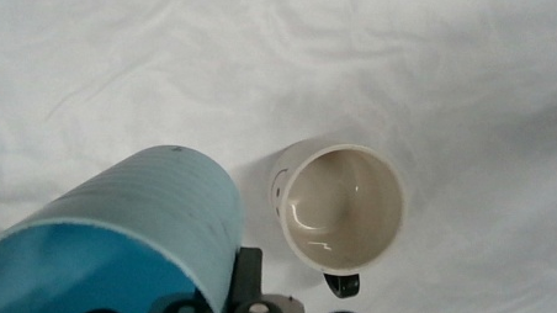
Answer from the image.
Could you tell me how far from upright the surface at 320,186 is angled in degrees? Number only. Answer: 89
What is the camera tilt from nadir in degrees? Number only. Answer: 14
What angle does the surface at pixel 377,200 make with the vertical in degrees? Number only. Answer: 5
